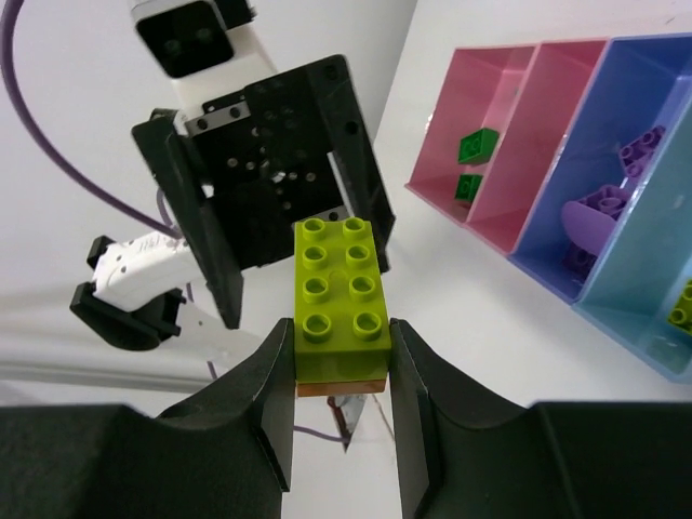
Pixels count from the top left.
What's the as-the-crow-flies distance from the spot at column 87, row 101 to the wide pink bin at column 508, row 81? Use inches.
~30 in.
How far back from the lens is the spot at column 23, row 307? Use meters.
~0.93 m.
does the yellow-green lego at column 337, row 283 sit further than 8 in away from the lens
No.
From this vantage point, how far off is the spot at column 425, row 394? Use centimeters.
~8 cm.
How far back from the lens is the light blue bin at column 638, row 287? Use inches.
~11 in.
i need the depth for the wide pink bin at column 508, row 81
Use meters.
~0.49 m.
